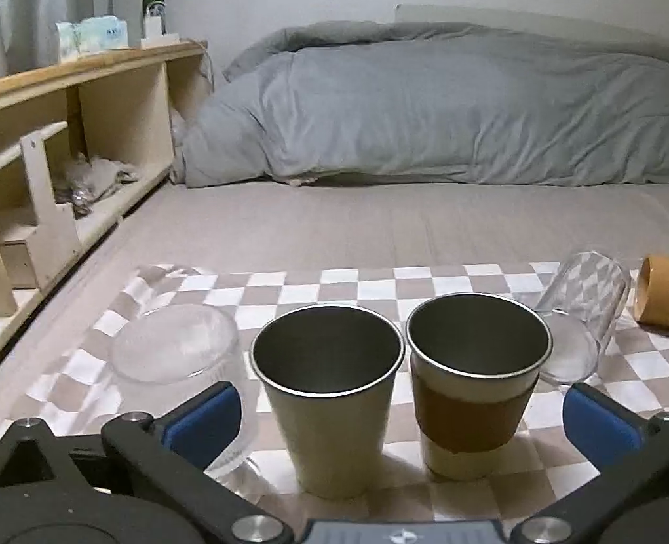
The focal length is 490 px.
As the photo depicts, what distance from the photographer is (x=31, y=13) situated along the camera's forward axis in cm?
91.8

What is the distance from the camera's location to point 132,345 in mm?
252

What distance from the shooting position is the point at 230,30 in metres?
1.322

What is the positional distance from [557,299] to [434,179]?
750 millimetres

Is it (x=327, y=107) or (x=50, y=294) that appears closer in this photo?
(x=50, y=294)

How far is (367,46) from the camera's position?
1206 mm

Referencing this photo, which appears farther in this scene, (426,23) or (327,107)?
(426,23)

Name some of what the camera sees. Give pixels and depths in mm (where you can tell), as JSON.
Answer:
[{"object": "plain steel cup", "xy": [328, 384]}, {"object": "grey duvet", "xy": [502, 109], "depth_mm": 1054}, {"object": "brown sleeve", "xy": [472, 426], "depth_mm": 258}, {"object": "ribbed glass goblet", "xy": [173, 352]}, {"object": "clear glass", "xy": [584, 326]}]

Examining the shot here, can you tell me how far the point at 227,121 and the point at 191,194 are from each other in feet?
0.588

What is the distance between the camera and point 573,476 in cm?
28.2

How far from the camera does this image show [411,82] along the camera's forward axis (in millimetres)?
1086

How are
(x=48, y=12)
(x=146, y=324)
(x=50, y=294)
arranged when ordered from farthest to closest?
(x=48, y=12) → (x=50, y=294) → (x=146, y=324)

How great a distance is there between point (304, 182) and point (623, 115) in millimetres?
841

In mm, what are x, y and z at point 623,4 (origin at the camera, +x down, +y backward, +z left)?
(-884, -1208, -905)

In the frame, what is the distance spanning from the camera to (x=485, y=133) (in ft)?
3.427

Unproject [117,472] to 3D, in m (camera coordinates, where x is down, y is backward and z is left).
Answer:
(0.042, -0.090, 0.047)

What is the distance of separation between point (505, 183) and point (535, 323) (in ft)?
2.818

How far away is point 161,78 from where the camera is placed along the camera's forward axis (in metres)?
1.054
